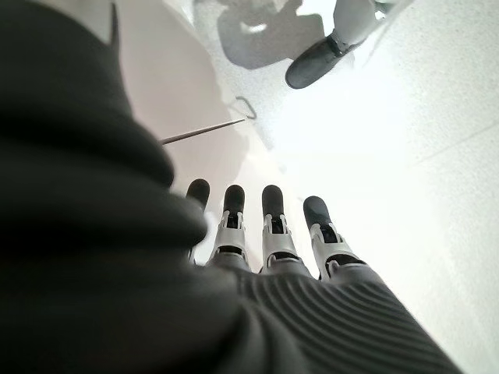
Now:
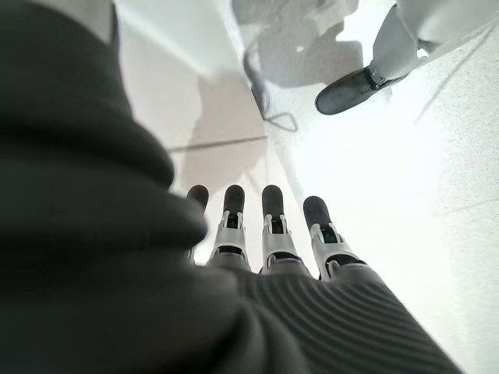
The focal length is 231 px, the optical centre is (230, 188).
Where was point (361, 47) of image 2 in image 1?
[321, 18]
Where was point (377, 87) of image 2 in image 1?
[341, 54]
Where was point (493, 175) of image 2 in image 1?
[456, 120]
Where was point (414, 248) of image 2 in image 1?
[395, 200]
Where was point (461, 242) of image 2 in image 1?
[435, 186]
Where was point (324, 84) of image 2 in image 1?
[291, 59]
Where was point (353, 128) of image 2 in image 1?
[324, 98]
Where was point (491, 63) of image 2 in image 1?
[441, 15]
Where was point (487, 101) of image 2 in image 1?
[442, 52]
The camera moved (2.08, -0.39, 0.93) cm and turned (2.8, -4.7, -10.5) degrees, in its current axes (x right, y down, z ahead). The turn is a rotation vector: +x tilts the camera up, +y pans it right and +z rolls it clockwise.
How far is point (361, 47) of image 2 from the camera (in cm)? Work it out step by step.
Match in image 1: (321, 18)
Lens distortion: small
With the camera's turn undone = (321, 18) rotated by (-2.8, 4.7, 10.5) degrees = (369, 49)
Disparity in x = 369 - 361 = 8 px, too small to triangulate
Estimated depth ≈ 47.6 cm
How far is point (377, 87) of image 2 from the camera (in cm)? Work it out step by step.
Match in image 1: (341, 54)
Lens distortion: small
With the camera's turn undone = (341, 54) rotated by (-2.8, 4.7, 10.5) degrees = (385, 87)
Disparity in x = 385 - 377 = 8 px, too small to triangulate
Estimated depth ≈ 44.2 cm
